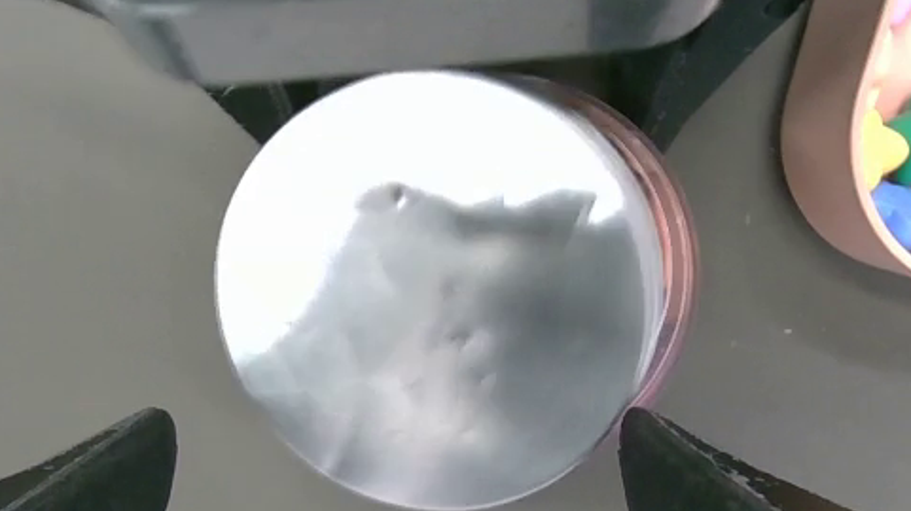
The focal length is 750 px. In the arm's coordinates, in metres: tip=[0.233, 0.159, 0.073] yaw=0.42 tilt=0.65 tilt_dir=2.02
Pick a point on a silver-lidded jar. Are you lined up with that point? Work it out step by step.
Silver-lidded jar: at (457, 254)
Going straight down, the gripper lands at: (394, 428)
Gap right in the image ≈ 0.010 m
Gap up in the image ≈ 0.037 m
Image right, in the arm's axes = (cos(yaw), sin(yaw)) = (cos(0.42), sin(0.42)) = (0.913, 0.408)
Image up, in the arm's axes = (-sin(yaw), cos(yaw)) = (-0.408, 0.913)
Move = gap right × image right + gap up × image up = 0.010 × (0.913, 0.408) + 0.037 × (-0.408, 0.913) = (-0.006, 0.038) m
Target = tip + move = (0.233, 0.159) + (-0.006, 0.038) = (0.227, 0.197) m
Distance to move = √((-0.006)² + 0.038²) = 0.038 m
Lined up (within 0.02 m)? 0.038 ≥ 0.02, so no
